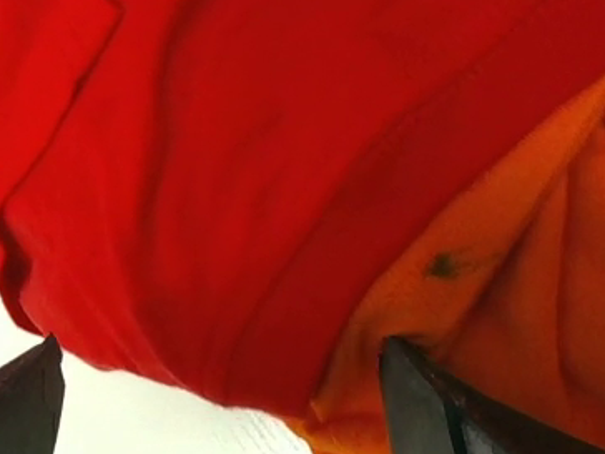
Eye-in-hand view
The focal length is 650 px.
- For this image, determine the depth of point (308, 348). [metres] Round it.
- It's about 0.15 metres away.
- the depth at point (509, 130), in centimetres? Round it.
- It's 13 centimetres away.
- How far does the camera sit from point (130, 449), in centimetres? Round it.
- Depth: 30 centimetres.
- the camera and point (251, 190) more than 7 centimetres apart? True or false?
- true
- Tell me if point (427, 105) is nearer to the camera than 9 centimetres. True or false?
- false
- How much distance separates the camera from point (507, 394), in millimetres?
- About 126 millimetres.
